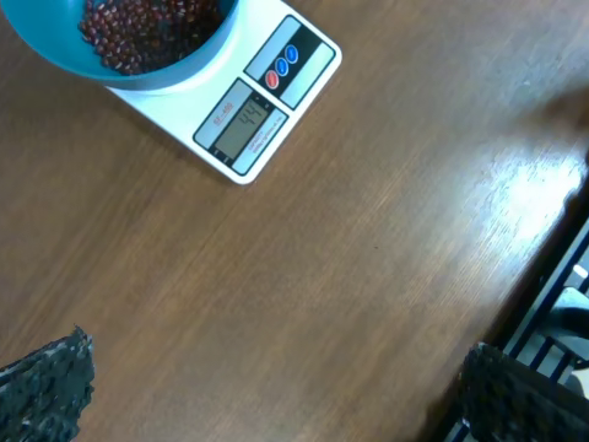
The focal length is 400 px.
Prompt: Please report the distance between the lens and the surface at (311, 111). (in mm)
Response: I'd say 367 millimeters.

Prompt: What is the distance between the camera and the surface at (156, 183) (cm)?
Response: That's 35.2 centimeters.

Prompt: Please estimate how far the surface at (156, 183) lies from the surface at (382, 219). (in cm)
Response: 20.5 centimeters

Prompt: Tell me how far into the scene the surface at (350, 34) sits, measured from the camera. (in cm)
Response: About 37.6 centimeters from the camera.

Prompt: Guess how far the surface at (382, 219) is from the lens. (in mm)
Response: I'd say 364 millimeters.

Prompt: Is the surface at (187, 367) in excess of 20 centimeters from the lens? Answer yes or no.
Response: Yes.

